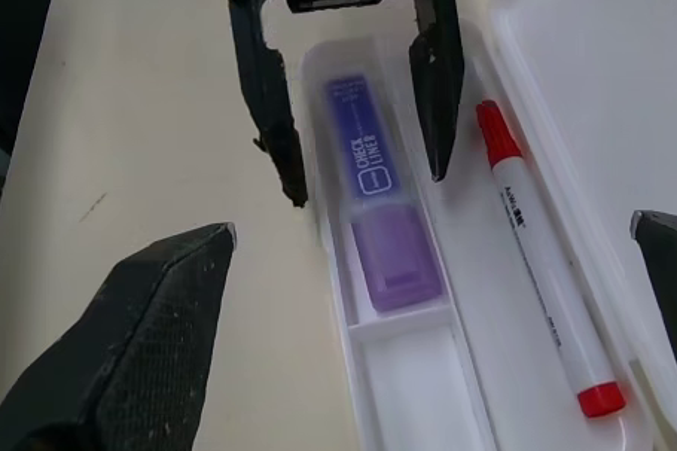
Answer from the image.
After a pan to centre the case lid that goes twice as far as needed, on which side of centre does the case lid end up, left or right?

left

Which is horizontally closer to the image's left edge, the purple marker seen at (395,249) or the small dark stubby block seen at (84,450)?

the small dark stubby block

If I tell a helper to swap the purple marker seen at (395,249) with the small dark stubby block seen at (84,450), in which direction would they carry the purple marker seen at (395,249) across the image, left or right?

left

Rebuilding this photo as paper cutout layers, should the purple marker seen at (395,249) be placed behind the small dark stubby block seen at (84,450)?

yes

